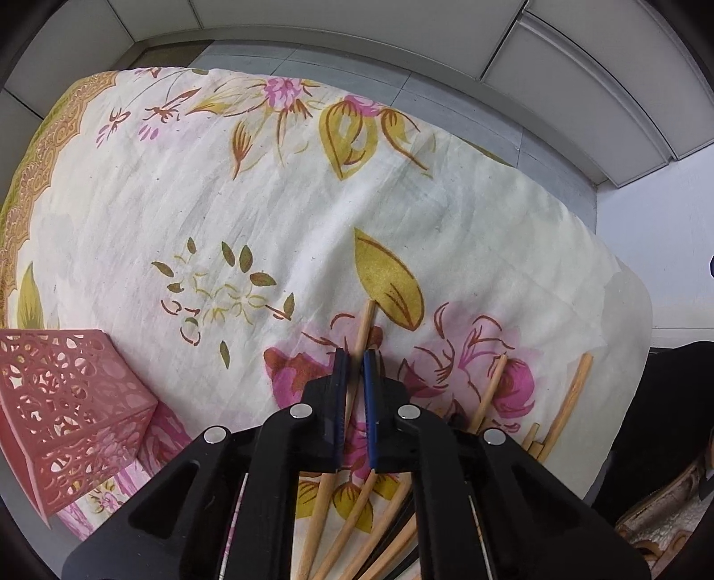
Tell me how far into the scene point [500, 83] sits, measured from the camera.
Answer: Somewhere near 37.1 cm.
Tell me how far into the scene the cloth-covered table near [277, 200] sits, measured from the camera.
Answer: Somewhere near 12.9 cm.
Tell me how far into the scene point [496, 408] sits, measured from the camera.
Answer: Somewhere near 12.7 cm.
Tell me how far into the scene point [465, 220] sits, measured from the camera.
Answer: Somewhere near 13.1 cm.
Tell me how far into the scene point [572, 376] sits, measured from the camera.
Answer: Somewhere near 12.8 cm.
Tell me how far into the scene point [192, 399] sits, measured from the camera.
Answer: Somewhere near 12.2 cm.
